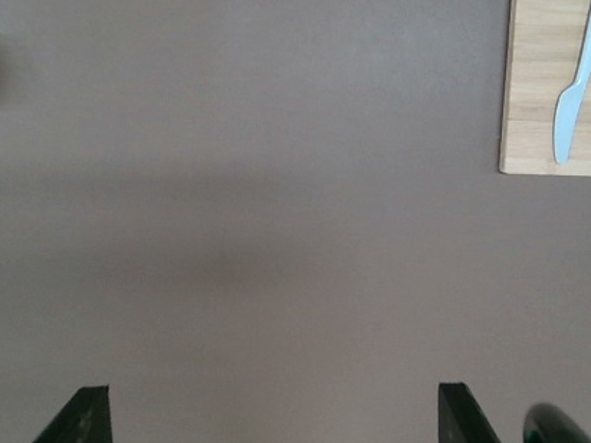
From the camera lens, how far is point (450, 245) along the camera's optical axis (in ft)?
1.94

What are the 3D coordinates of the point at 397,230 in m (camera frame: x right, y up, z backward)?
(0.109, -0.009, -0.590)

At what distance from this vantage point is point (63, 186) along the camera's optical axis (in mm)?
591

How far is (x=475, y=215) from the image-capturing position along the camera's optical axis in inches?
23.01

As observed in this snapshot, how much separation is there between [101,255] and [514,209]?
44.3cm

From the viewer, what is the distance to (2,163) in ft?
1.93

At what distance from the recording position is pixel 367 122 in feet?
1.86

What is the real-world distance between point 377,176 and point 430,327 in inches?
6.98

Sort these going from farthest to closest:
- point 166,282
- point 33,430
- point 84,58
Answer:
point 33,430 → point 166,282 → point 84,58

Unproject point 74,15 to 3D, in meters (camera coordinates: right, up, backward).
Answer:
(-0.224, 0.209, -0.554)

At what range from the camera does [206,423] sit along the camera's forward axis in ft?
2.11

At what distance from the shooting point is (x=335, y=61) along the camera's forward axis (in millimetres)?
556

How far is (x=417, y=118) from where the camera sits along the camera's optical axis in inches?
22.26

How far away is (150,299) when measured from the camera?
61.4 cm

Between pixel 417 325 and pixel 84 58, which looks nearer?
pixel 84 58

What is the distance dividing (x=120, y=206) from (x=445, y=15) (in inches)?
15.34

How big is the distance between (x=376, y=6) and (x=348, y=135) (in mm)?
132

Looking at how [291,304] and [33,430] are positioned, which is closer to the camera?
[291,304]

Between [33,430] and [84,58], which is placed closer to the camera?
[84,58]

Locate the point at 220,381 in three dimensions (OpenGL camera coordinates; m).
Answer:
(-0.083, -0.178, -0.632)

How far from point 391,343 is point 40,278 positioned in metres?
0.39

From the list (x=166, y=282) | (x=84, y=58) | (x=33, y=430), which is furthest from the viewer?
(x=33, y=430)

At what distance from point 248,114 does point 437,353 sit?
1.088ft
